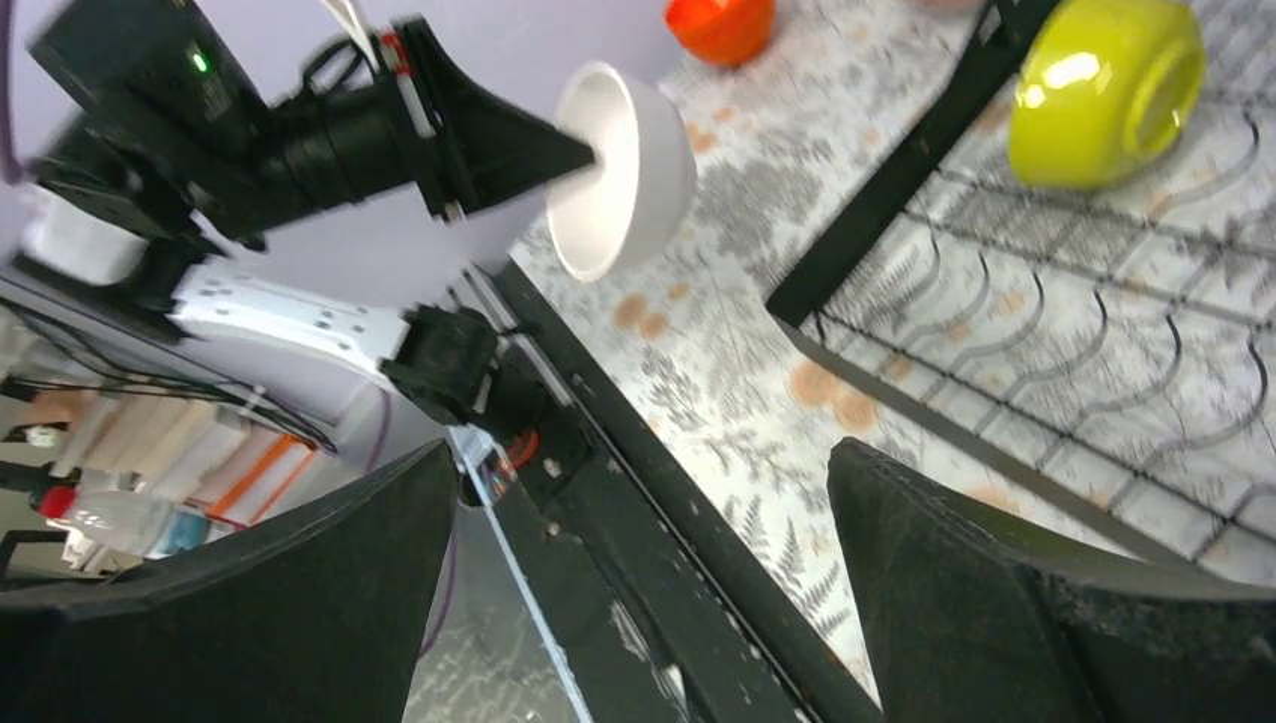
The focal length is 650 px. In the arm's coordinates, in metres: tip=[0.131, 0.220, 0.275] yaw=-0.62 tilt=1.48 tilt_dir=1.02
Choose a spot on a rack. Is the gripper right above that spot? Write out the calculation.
Rack: at (1052, 320)
Going straight down, the gripper lands at: (958, 643)
Error right in the image ≈ 0.095 m
Error up in the image ≈ 0.170 m
Image right, in the arm's axes = (cos(yaw), sin(yaw)) = (cos(-0.62), sin(-0.62)) = (0.814, -0.581)
Image up, in the arm's axes = (-sin(yaw), cos(yaw)) = (0.581, 0.814)
Move = error right · image right + error up · image up = 0.095 · (0.814, -0.581) + 0.170 · (0.581, 0.814) = (0.176, 0.083) m
New position = tip + move = (0.131, 0.220) + (0.176, 0.083) = (0.307, 0.303) m
Distance to move = √(0.176² + 0.083²) = 0.195 m
Lined up (within 0.02 m)? 0.195 ≥ 0.02, so no
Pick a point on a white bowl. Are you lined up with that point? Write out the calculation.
White bowl: at (596, 196)
Going straight down, the gripper lands at: (958, 643)
Error right in the image ≈ -0.101 m
Error up in the image ≈ 0.233 m
Image right, in the arm's axes = (cos(yaw), sin(yaw)) = (cos(-0.62), sin(-0.62)) = (0.814, -0.581)
Image up, in the arm's axes = (-sin(yaw), cos(yaw)) = (0.581, 0.814)
Move = error right · image right + error up · image up = -0.101 · (0.814, -0.581) + 0.233 · (0.581, 0.814) = (0.053, 0.248) m
New position = tip + move = (0.131, 0.220) + (0.053, 0.248) = (0.184, 0.468) m
Distance to move = √(0.053² + 0.248²) = 0.254 m
Lined up (within 0.02 m)? 0.254 ≥ 0.02, so no
